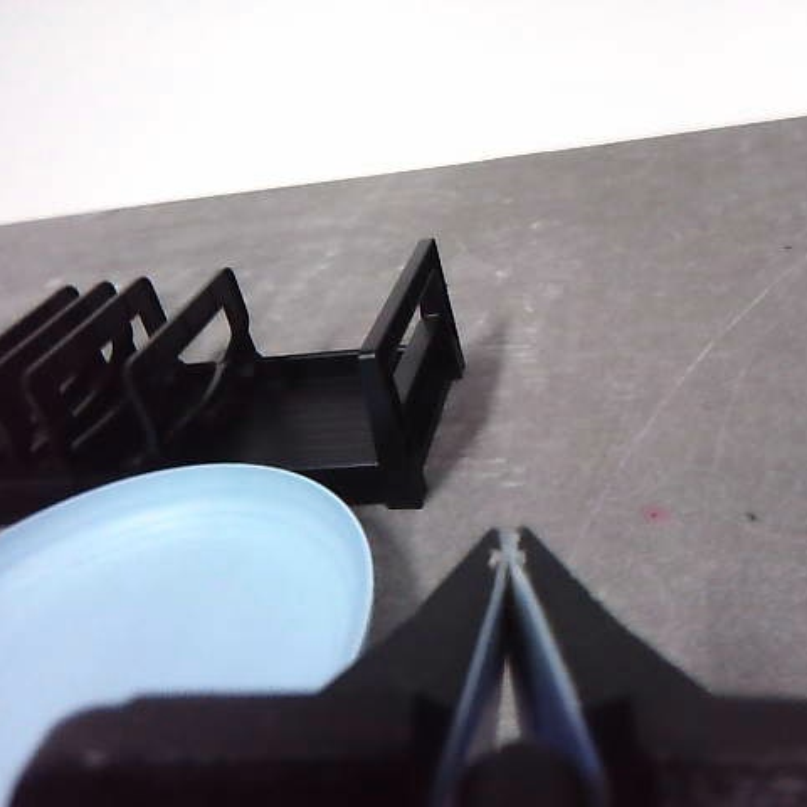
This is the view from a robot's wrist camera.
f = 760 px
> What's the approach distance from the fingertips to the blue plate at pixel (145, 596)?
The blue plate at pixel (145, 596): 0.151 m.
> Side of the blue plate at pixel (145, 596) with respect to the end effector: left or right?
Left, judging by the image.
